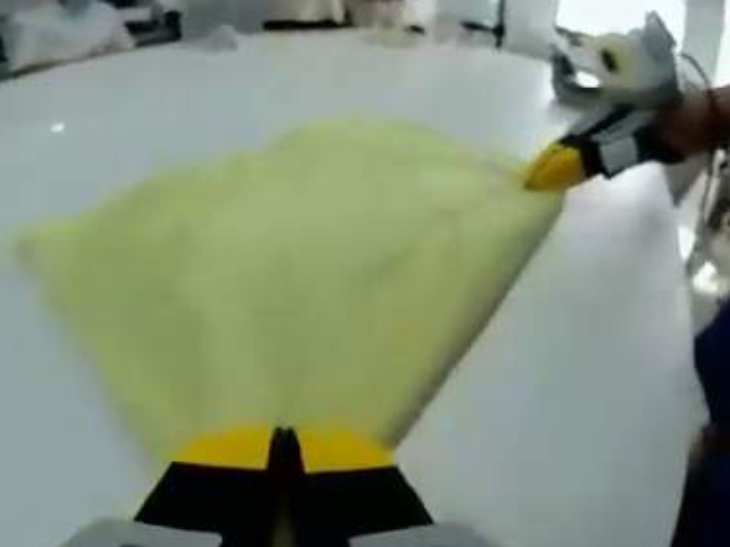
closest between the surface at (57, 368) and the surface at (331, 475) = surface at (331, 475)
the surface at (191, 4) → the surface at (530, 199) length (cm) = 285.3
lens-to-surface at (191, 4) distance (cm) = 218.4
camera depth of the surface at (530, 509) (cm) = 11.8
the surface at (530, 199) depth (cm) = 30.3
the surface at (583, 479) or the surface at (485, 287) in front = surface at (583, 479)
